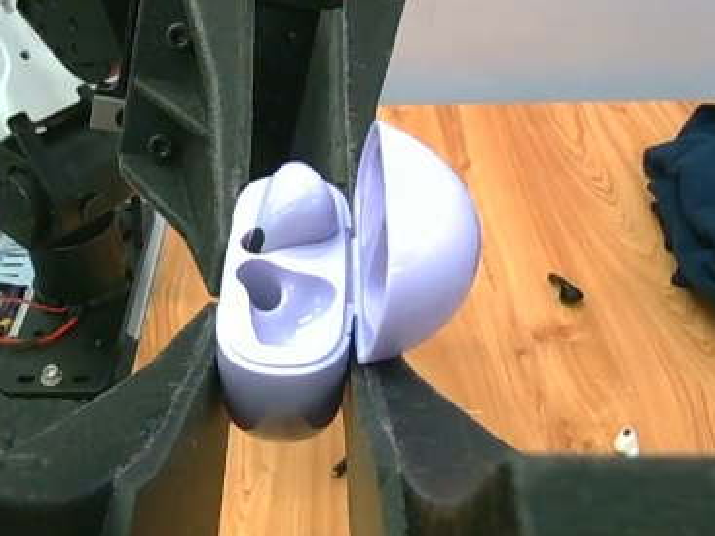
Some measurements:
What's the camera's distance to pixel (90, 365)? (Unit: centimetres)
~48.3 centimetres
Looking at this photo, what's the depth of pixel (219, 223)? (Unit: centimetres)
~14.5 centimetres
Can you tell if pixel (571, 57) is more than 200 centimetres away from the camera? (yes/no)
no
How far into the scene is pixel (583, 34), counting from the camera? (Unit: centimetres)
~75.9 centimetres
